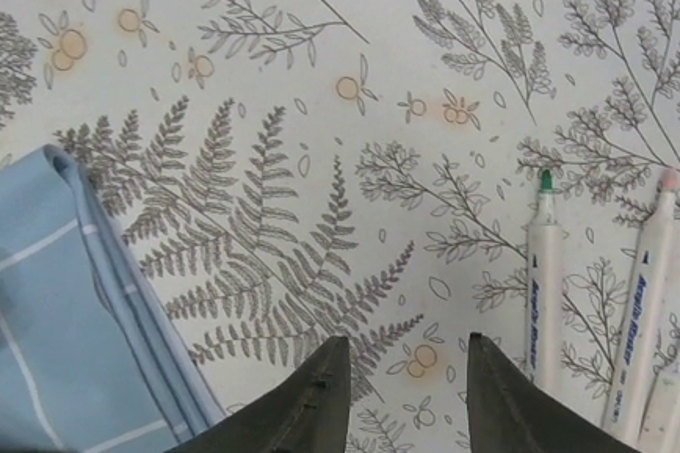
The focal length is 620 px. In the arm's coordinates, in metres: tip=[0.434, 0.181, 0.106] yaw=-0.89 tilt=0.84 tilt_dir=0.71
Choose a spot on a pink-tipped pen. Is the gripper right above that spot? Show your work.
Pink-tipped pen: pixel (649, 297)
Where the gripper would land: (419, 314)
Error right in the image ≈ 0.087 m
Error up in the image ≈ 0.007 m
Image right, in the arm's axes = (cos(yaw), sin(yaw)) = (cos(-0.89), sin(-0.89)) = (0.629, -0.777)
Image up, in the arm's axes = (-sin(yaw), cos(yaw)) = (0.777, 0.629)
Move = error right × image right + error up × image up = 0.087 × (0.629, -0.777) + 0.007 × (0.777, 0.629) = (0.060, -0.063) m
Goal = tip + move = (0.434, 0.181) + (0.060, -0.063) = (0.494, 0.118) m
Distance to move = √(0.060² + (-0.063)²) = 0.087 m
Lined up (within 0.02 m)? 0.087 ≥ 0.02, so no
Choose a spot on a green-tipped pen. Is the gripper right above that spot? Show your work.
Green-tipped pen: pixel (542, 282)
Where the gripper would land: (419, 314)
Error right in the image ≈ 0.046 m
Error up in the image ≈ 0.013 m
Image right, in the arm's axes = (cos(yaw), sin(yaw)) = (cos(-0.89), sin(-0.89)) = (0.629, -0.777)
Image up, in the arm's axes = (-sin(yaw), cos(yaw)) = (0.777, 0.629)
Move = error right × image right + error up × image up = 0.046 × (0.629, -0.777) + 0.013 × (0.777, 0.629) = (0.039, -0.028) m
Goal = tip + move = (0.434, 0.181) + (0.039, -0.028) = (0.473, 0.153) m
Distance to move = √(0.039² + (-0.028)²) = 0.048 m
Lined up (within 0.02 m)? 0.048 ≥ 0.02, so no
